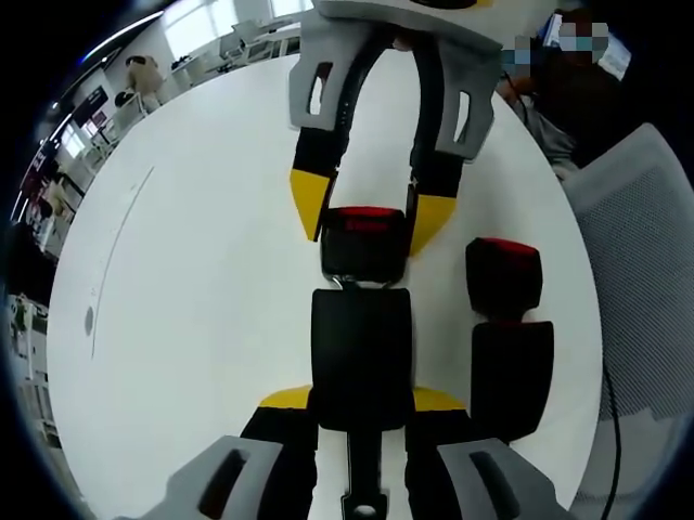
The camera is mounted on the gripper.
Is it the case that the point at 345,159 is closer to the camera than the point at 261,320? No.
The point at 247,245 is how far from the camera? Round it. 16 centimeters.
Who is nearer to the camera, the point at 211,131 or the point at 371,166? The point at 371,166.
camera to the point at 428,398 distance pls
Round it. 9 centimeters.
Given 6 centimeters, is the point at 442,372 nearer the camera than that? No.
What is the Euclidean distance between the point at 371,166 and the point at 211,131? Round it. 24 centimeters.
